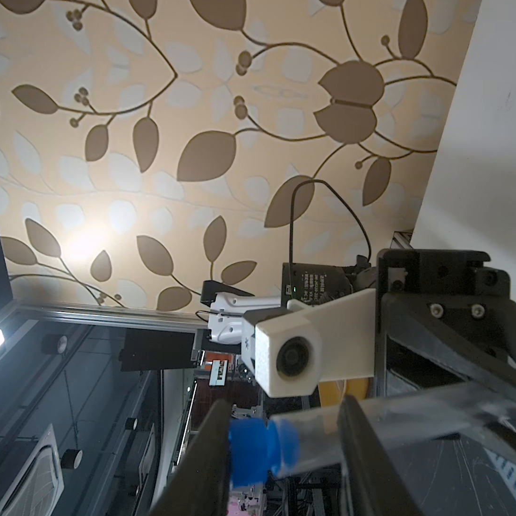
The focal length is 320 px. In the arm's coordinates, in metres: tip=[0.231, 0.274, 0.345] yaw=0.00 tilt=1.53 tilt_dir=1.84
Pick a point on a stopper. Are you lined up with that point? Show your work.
Stopper: pixel (254, 451)
Spot straight below the gripper: (279, 417)
Offset right in the image ≈ 0.003 m
Offset up in the image ≈ -0.010 m
Image right, in the arm's axes = (cos(yaw), sin(yaw)) = (cos(0.00), sin(0.00)) = (1.000, 0.000)
Image up, in the arm's axes = (-sin(yaw), cos(yaw)) = (0.000, 1.000)
Move = offset right · image right + offset up · image up = 0.003 · (1.000, 0.000) + (-0.010) · (0.000, 1.000) = (0.003, -0.010) m
New position = tip + move = (0.231, 0.274) + (0.003, -0.010) = (0.234, 0.264) m
Distance to move = √(0.003² + (-0.010)²) = 0.010 m
Lined up (within 0.02 m)? 0.010 < 0.02, so yes
